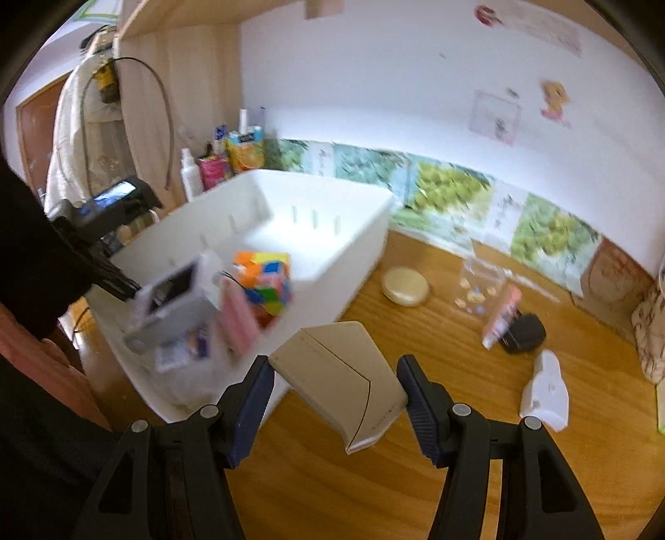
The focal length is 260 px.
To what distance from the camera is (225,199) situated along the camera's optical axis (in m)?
0.345

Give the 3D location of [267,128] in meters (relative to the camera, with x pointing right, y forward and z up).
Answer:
(-0.162, 0.499, 0.391)

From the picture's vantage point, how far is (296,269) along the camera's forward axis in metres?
0.321

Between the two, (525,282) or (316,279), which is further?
(525,282)

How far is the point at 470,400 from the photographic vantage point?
0.639ft

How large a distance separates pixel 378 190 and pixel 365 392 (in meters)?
0.260

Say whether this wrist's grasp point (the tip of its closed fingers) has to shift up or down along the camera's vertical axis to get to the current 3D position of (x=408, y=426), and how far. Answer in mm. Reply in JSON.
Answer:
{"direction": "down", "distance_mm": 72}

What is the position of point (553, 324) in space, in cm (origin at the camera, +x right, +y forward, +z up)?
(28.7, 24.8, -4.0)

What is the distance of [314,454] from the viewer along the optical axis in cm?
17.0

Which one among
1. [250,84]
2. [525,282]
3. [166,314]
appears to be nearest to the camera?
[166,314]

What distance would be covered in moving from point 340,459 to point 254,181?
1.296 feet

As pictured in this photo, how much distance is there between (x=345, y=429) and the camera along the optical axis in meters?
0.089

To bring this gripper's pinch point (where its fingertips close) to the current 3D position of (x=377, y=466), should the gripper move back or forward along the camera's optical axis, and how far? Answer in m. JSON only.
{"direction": "forward", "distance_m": 0.033}

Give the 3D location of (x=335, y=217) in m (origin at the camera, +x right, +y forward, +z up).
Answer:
(-0.002, 0.353, 0.109)

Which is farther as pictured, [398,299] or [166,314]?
[398,299]

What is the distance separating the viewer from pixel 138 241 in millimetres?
239

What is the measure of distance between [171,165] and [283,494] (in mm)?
592

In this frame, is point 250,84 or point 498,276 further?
point 250,84

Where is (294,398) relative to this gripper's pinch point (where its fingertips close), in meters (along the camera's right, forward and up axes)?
(-0.036, 0.074, -0.053)

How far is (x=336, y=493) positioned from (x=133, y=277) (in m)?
0.317

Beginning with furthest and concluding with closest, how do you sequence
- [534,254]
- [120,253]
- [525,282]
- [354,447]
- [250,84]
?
[250,84] > [534,254] > [525,282] > [120,253] > [354,447]

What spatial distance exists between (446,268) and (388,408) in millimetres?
275

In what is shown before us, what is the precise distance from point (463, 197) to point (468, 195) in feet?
0.034

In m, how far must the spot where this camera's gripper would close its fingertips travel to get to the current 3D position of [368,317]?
0.142

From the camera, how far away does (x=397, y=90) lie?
0.315 meters

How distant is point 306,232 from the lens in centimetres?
38.2

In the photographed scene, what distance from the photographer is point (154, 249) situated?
0.265 m
